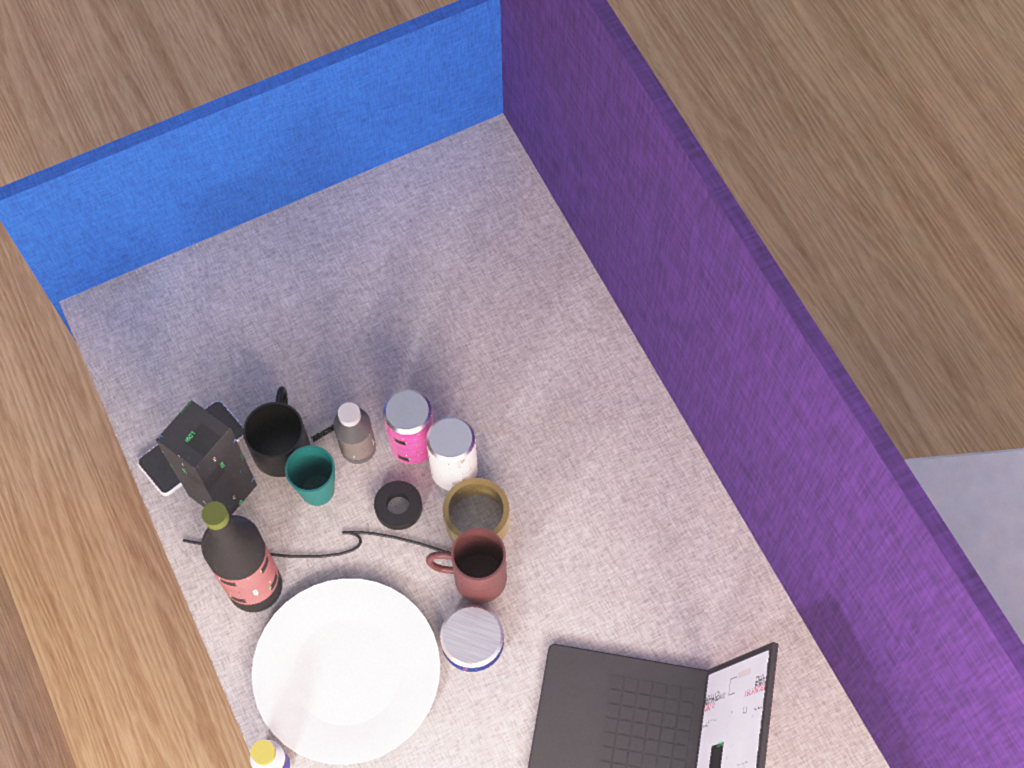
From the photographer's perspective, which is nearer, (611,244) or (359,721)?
(359,721)

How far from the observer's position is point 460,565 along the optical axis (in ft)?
6.957

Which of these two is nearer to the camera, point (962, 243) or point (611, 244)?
point (611, 244)

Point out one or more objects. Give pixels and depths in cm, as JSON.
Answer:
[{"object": "mug", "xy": [274, 434], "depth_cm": 220.3}, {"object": "cup", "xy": [312, 474], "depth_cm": 217.2}]

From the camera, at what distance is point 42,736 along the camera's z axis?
264.2 centimetres

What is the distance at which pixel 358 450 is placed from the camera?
2141mm

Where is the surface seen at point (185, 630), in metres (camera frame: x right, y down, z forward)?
(-0.618, 0.466, 2.911)

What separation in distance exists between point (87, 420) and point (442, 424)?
1.263m

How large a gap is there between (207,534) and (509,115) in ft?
2.815

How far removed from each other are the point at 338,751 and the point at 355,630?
16.5 cm

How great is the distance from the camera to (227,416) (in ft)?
7.251

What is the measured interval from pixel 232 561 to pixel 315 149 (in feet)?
2.201

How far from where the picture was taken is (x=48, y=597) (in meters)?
2.940

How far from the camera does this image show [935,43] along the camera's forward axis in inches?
135.48

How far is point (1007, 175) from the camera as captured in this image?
330.0cm

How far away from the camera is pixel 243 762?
9.218ft

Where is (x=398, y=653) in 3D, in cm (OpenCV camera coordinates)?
(-15.3, 36.3, 207.1)

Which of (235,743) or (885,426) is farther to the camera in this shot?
(885,426)
